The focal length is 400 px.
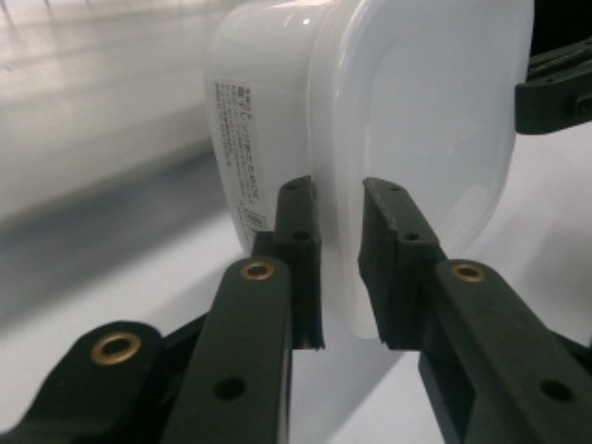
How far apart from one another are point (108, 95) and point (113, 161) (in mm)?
55

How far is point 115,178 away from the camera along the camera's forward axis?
209 mm

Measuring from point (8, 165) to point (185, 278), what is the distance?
99 mm

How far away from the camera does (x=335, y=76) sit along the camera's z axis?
10.1cm

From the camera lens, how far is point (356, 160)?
0.11 m

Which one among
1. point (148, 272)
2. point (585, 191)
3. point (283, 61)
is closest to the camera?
point (283, 61)

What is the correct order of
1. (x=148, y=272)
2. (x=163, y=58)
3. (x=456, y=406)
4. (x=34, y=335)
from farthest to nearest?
(x=163, y=58)
(x=148, y=272)
(x=34, y=335)
(x=456, y=406)

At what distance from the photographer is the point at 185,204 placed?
8.85 inches

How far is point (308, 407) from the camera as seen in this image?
0.580 feet

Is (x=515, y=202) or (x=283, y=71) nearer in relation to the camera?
(x=283, y=71)

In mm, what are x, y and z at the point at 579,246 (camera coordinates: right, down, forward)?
(212, 19, 289)

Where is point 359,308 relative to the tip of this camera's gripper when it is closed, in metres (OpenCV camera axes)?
(0.006, 0.026, 0.020)

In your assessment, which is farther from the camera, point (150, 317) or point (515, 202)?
point (515, 202)

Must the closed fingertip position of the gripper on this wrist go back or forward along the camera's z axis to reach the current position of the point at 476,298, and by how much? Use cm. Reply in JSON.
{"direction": "back", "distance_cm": 4.3}

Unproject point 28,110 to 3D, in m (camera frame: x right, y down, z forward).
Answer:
(-0.142, -0.060, 0.219)

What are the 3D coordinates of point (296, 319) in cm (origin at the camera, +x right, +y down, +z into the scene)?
(0.0, 2.0, 8.4)

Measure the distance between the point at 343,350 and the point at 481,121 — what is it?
0.406ft

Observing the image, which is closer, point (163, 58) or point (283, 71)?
point (283, 71)

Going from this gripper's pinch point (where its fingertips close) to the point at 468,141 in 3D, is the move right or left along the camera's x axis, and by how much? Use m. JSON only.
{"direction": "right", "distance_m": 0.061}

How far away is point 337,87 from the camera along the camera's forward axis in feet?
0.33

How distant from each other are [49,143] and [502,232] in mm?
283

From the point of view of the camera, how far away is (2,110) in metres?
0.21

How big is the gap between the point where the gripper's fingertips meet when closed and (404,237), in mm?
29

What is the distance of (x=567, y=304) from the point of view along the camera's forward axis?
0.824ft

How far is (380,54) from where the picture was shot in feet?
0.36

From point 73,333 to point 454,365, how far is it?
16.0cm

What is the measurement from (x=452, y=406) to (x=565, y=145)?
0.39 metres
